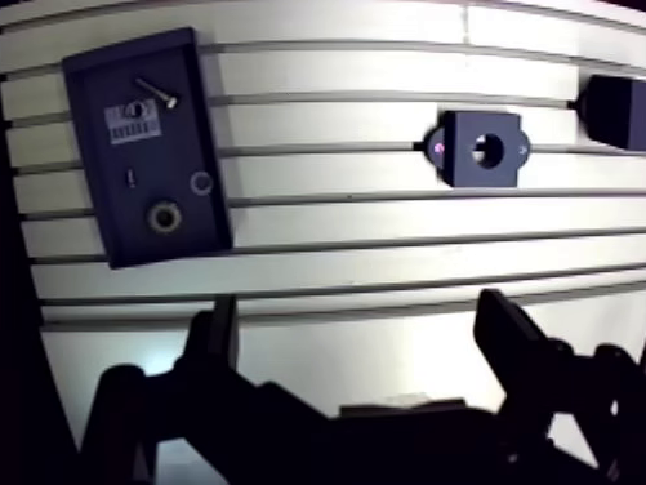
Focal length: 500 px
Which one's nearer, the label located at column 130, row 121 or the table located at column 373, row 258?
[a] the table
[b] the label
b
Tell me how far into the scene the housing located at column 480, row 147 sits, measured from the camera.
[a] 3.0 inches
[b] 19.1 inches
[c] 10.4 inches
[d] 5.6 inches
b
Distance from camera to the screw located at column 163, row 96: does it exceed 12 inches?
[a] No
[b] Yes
b
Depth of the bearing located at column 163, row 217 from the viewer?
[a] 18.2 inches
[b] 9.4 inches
a
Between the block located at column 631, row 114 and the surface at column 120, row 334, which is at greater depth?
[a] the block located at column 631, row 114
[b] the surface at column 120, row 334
b
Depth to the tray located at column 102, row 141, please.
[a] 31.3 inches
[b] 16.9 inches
b
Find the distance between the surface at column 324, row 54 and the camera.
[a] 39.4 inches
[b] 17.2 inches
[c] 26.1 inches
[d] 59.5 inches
b
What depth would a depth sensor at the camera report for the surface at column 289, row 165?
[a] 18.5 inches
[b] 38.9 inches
a
